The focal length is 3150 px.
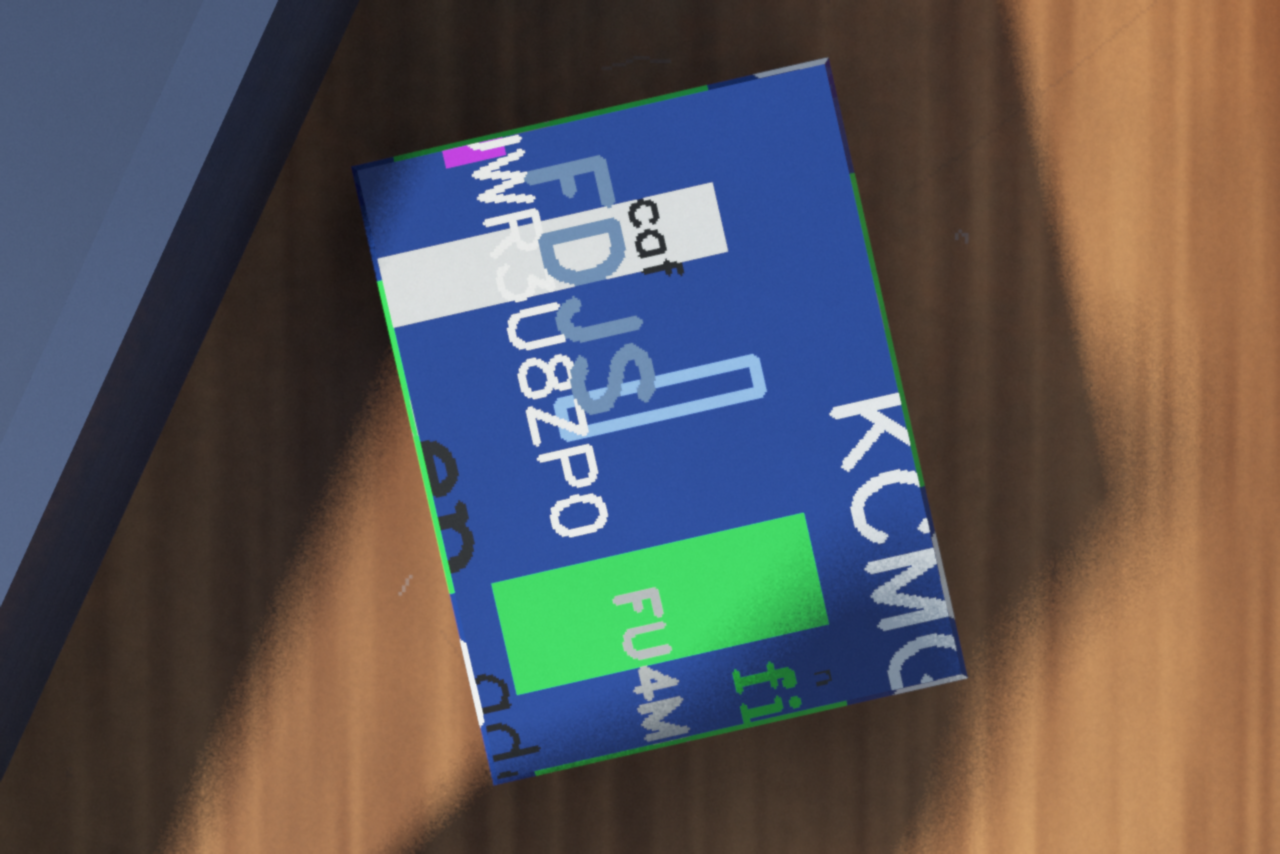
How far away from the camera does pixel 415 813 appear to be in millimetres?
469

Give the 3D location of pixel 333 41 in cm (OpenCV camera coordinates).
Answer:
(-4.4, -5.6, 45.6)

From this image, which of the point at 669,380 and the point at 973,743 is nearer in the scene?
the point at 669,380

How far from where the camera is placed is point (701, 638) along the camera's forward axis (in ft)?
1.444

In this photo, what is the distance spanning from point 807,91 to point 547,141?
3.7cm

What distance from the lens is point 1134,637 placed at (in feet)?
1.534

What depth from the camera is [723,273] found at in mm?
438

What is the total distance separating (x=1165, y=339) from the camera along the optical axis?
0.466 metres

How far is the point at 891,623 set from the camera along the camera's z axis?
440mm

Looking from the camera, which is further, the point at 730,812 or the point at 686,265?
the point at 730,812

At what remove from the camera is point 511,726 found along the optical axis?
17.35 inches

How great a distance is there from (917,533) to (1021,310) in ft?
0.147

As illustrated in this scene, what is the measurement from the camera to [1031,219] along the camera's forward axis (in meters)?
0.465

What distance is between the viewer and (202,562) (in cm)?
46.7

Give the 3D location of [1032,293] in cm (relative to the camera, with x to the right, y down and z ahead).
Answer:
(5.8, -2.0, 46.5)

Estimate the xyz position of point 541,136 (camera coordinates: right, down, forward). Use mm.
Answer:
(-14, -40, 438)

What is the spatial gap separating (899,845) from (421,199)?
120mm

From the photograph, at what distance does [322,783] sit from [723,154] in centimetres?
11.3

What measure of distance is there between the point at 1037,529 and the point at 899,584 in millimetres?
36

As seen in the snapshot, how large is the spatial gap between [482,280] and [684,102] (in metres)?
0.037

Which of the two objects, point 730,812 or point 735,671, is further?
point 730,812
